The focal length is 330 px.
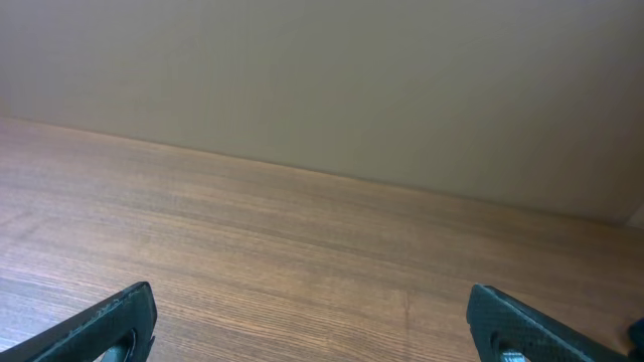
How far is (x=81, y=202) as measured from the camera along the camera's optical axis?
44.3 centimetres

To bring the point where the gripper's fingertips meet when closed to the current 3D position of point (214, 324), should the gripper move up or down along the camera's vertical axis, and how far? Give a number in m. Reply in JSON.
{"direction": "down", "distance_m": 0.098}

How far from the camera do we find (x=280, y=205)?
502mm

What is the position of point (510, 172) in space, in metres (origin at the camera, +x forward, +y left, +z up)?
(0.572, -0.338, 0.013)

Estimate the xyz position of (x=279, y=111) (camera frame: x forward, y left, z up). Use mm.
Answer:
(589, 72, 124)

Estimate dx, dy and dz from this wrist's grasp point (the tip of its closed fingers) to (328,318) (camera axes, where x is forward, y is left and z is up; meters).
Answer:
(0.227, -0.010, -0.102)

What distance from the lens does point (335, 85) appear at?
0.552 metres

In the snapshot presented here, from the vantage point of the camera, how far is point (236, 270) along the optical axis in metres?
0.363

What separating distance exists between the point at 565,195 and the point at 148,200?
69.2 centimetres

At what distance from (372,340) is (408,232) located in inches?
8.03

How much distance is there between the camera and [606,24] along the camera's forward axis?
0.452m

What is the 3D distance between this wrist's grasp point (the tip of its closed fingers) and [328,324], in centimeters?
24.3

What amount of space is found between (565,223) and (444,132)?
269 mm

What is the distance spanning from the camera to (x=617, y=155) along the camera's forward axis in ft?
1.738

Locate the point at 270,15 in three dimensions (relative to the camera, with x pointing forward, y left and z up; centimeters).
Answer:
(51.7, 7.8, 26.2)

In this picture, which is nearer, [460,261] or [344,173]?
[460,261]

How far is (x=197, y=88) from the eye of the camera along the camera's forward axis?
0.594 meters

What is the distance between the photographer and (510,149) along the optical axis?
553 millimetres

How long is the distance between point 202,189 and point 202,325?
10.24 inches

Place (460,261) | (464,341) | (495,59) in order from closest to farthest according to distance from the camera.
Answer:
(464,341), (460,261), (495,59)

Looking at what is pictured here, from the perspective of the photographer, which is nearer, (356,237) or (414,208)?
(356,237)

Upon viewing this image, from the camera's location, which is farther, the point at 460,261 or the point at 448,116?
the point at 448,116

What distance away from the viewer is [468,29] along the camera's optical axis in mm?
481

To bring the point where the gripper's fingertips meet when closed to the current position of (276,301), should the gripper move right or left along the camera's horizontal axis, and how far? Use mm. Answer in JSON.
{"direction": "left", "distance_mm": 43}

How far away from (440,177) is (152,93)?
0.560 metres

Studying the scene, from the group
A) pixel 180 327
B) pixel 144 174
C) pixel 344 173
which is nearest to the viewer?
pixel 180 327

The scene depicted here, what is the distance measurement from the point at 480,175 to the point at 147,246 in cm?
53.9
